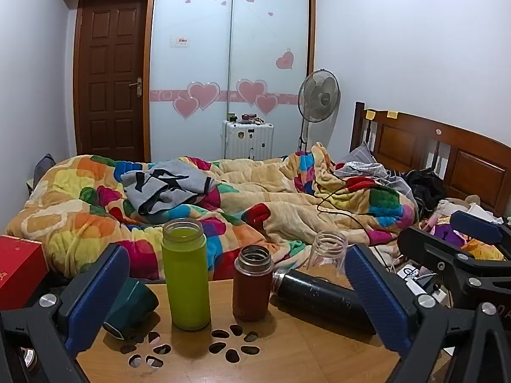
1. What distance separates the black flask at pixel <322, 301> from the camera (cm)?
36.8 cm
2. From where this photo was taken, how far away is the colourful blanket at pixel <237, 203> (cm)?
94.8 cm
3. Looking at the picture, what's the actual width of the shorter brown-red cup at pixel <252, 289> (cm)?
6.0 cm
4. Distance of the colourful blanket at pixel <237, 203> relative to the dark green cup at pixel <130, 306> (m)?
0.650 m
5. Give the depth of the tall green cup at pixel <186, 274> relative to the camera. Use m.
0.323 m
